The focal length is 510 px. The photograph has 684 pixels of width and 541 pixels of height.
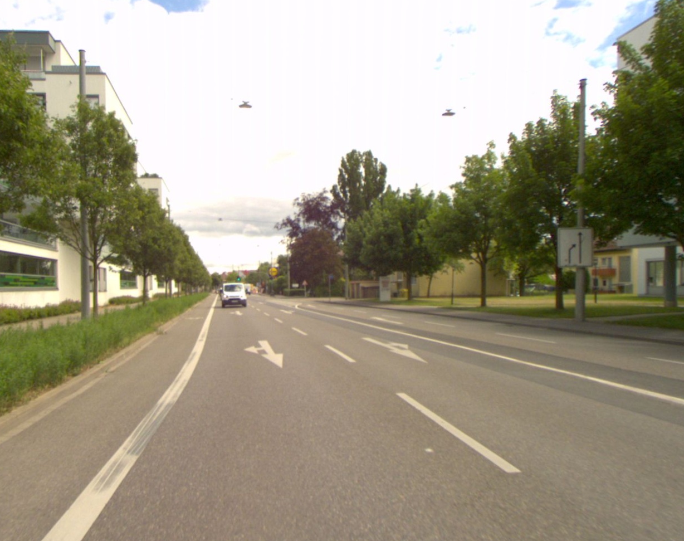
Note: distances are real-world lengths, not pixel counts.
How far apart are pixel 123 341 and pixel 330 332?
8046 mm

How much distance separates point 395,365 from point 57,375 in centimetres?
653

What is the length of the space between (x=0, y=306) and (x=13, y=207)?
1754 centimetres

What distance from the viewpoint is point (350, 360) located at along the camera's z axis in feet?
36.8

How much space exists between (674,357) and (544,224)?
1358 centimetres

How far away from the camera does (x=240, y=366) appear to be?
10.4 m

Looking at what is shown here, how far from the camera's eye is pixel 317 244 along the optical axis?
80.6 metres

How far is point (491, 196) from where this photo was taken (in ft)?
109

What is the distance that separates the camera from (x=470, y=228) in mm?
33463

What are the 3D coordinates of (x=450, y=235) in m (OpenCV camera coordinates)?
(6.41, -2.15, 33.99)

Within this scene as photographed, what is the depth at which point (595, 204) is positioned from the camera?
21520 mm

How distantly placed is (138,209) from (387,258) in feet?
104

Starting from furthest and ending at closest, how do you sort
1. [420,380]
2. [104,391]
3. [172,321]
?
[172,321] → [420,380] → [104,391]

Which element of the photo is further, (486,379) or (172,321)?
(172,321)

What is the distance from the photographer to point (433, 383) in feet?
28.8

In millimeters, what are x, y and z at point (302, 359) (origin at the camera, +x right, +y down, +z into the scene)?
(-1007, 2046, 11534)

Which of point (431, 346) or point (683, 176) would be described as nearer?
point (431, 346)

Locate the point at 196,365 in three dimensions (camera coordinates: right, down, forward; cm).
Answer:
(-320, 206, 1044)

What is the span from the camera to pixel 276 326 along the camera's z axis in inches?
788

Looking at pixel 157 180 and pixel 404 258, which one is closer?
pixel 404 258

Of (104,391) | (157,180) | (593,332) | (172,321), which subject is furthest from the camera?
(157,180)

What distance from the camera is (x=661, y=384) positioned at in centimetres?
971

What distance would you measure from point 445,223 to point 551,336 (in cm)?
1519
